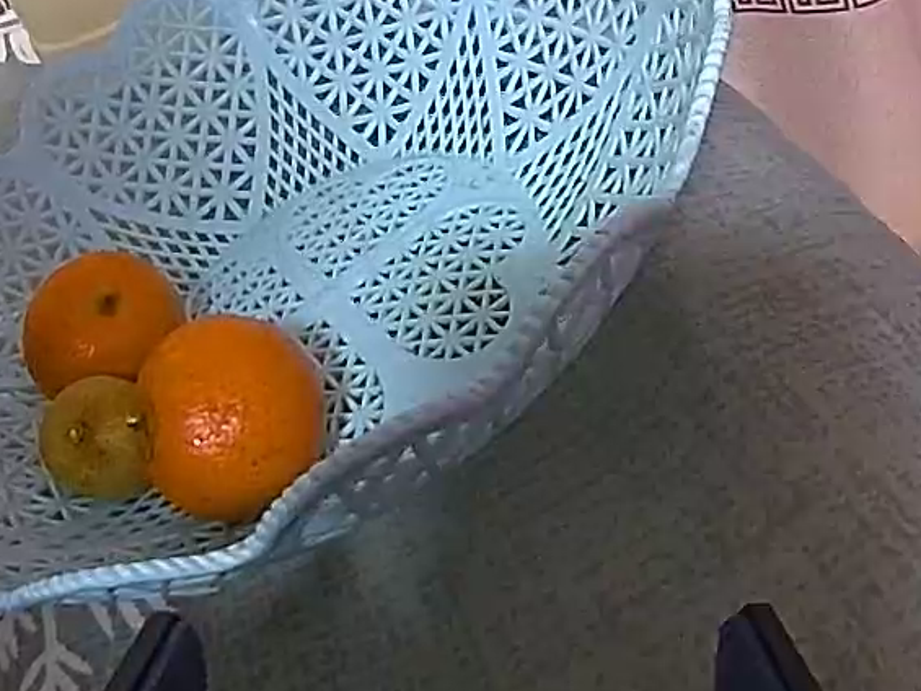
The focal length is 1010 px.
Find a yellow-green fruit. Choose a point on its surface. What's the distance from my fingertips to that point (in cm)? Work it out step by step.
Where the fingertips would meet: pixel (467, 641), depth ~ 12.9 cm
Yellow-green fruit: pixel (93, 442), depth ~ 19.5 cm
Forward = object depth - fingertip depth = 19.5 - 12.9 = 6.6 cm
Right of the fingertips ~ -7.5 cm
Down from the fingertips ~ -2.1 cm
Distance = sqrt(forward**2 + right**2 + down**2) = sqrt(6.6**2 + (-7.5)**2 + (-2.1)**2) = 10.2 cm
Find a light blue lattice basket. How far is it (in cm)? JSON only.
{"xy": [419, 140], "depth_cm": 26.3}
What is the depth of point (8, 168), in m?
0.264
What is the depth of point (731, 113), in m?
0.241
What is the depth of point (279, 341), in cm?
18.2
